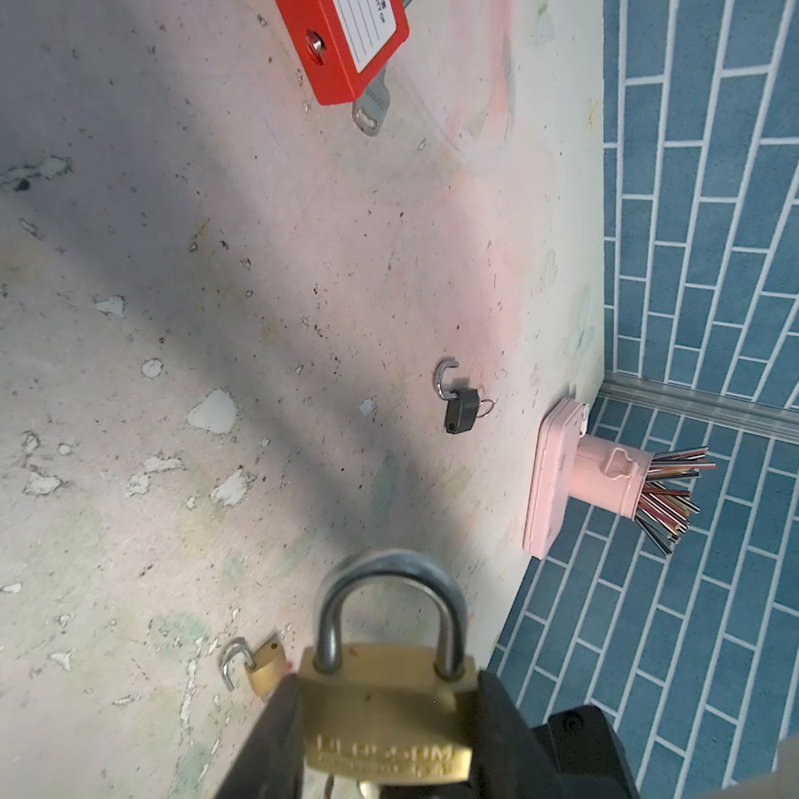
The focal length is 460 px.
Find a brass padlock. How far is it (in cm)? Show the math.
Location: (386, 697)
Opposite edges: (300, 667), (476, 667)
Span in pixels = 476 − 300 = 176 px
Actual span ≈ 3.5 cm
Depth = focal length × actual span / span in pixels = 460 × 3.5 / 176 = 9.1 cm
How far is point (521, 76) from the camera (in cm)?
31.8
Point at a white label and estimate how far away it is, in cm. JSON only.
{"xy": [363, 6], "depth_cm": 17.1}
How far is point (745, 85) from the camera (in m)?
0.42
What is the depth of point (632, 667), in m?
0.66
